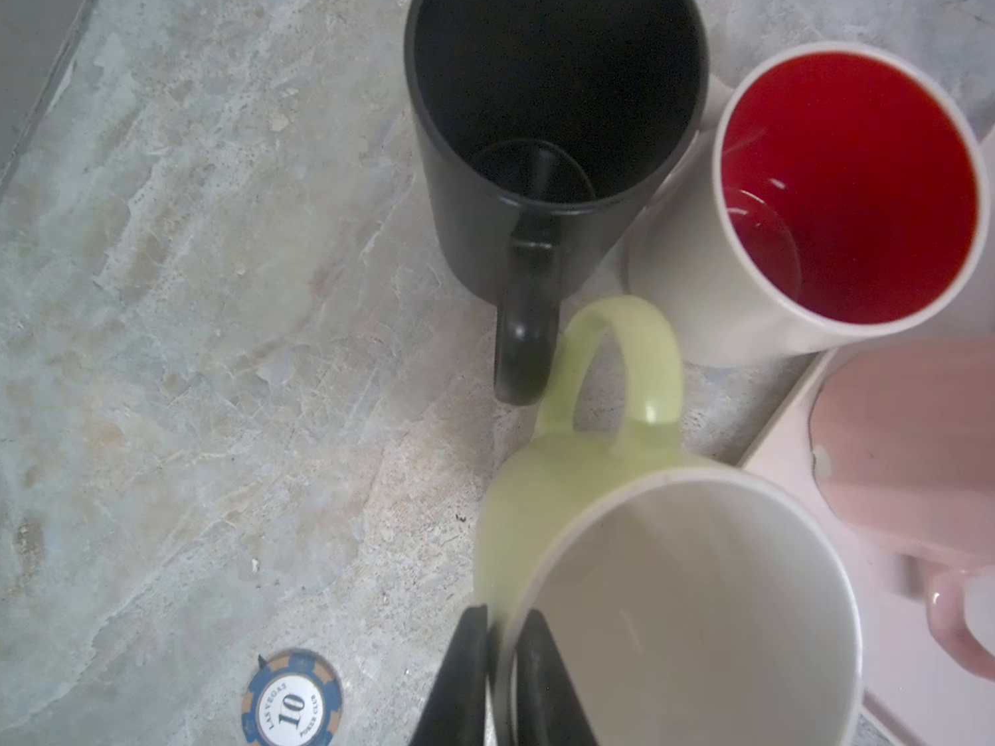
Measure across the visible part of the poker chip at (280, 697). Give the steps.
True size: about 4.1 cm
Endpoints: (243, 697), (342, 697)
Size in the image = 342 - 243 = 99 px
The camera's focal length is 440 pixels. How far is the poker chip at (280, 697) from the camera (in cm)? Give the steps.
Distance from the camera = focal length * true size / size in the image = 440 * 4.1 / 99 = 18.2 cm
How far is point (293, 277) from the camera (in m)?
0.205
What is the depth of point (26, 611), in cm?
18.7
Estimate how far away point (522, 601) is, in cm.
8.0
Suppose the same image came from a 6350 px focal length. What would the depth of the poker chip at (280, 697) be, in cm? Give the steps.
Distance from the camera = focal length * true size / size in the image = 6350 * 4.1 / 99 = 263.0 cm
